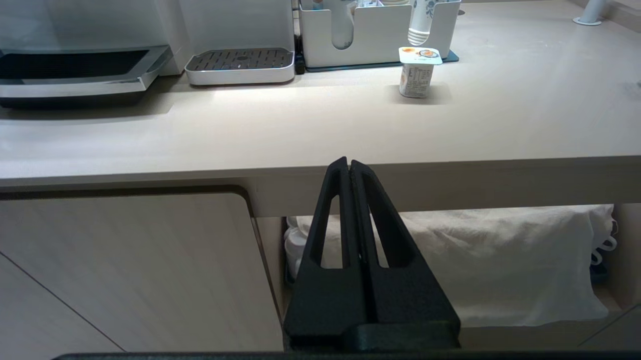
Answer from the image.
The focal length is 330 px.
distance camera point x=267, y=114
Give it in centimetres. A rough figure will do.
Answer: Around 50 cm.
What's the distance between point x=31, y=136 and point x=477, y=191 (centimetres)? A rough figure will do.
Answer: Around 65 cm.
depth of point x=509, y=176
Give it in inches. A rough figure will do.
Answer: Around 17 in.
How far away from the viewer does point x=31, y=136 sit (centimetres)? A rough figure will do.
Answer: Around 48 cm.
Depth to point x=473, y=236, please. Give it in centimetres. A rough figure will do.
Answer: Around 73 cm.
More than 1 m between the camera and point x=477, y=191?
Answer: No.
